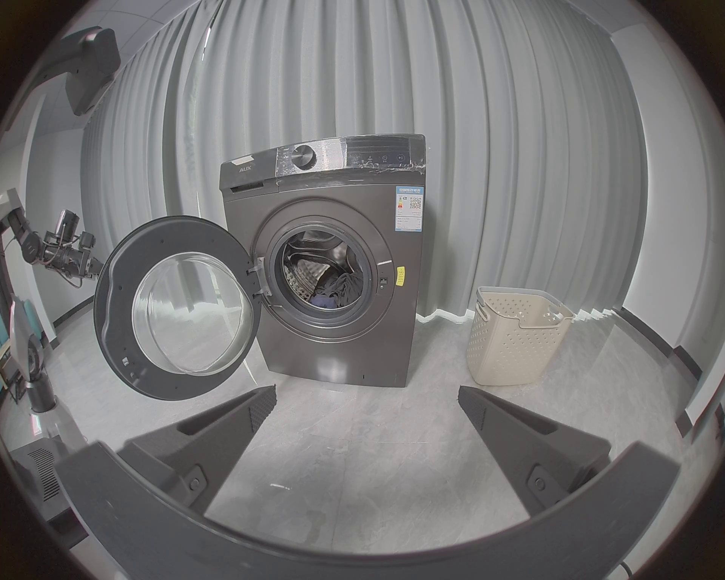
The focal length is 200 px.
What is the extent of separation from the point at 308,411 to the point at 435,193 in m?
1.122

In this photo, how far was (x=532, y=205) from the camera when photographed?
2.742 ft

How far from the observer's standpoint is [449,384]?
2.374ft

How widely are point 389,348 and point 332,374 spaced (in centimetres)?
26.5

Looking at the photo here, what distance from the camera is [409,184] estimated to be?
0.425 m

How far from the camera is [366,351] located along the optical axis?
2.132ft

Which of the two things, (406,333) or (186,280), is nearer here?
(406,333)

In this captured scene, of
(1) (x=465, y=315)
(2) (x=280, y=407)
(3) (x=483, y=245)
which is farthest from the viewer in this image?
(1) (x=465, y=315)

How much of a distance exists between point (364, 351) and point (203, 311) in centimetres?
142.3

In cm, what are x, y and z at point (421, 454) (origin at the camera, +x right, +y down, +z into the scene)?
(18.2, 50.8, 47.8)

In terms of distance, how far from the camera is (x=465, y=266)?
3.443ft

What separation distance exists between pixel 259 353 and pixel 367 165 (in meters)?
0.968

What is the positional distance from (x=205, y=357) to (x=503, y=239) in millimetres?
1765

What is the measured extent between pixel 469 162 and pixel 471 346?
0.907 m

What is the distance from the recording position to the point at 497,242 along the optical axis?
3.160 feet

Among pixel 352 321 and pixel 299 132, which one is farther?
pixel 299 132

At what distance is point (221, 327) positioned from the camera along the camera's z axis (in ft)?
3.673

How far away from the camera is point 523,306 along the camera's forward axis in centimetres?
75.4

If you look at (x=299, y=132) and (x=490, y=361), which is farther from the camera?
(x=299, y=132)

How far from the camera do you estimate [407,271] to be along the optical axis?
20.27 inches

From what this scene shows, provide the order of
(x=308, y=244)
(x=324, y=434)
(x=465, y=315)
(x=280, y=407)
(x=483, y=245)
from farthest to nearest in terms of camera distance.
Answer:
(x=465, y=315)
(x=483, y=245)
(x=308, y=244)
(x=280, y=407)
(x=324, y=434)

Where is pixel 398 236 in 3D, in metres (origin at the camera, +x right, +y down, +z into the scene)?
(0.091, -0.134, 0.480)

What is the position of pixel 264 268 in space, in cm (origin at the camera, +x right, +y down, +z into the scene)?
(-31.2, -6.8, 57.7)
